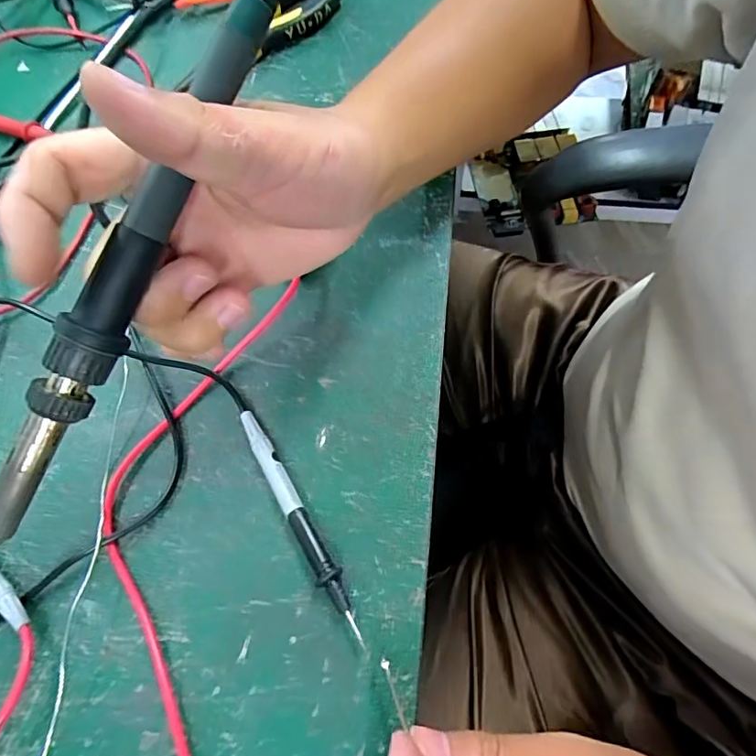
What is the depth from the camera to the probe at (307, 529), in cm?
23.4
